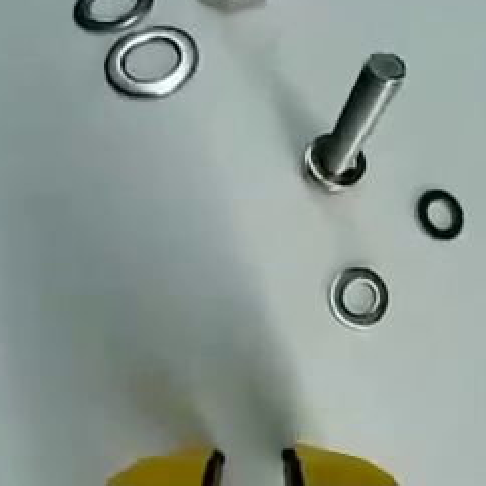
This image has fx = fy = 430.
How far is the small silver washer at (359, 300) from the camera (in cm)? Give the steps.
Actual size ~ 1.9 cm
Opposite edges: (359, 268), (359, 328)
Size in pixels = 328 - 268 = 60 px
Distance = focal length * actual size / size in pixels = 430 * 1.9 / 60 = 13.6 cm
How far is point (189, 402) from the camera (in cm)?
12.4
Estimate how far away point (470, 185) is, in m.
0.140
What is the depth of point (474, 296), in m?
0.131
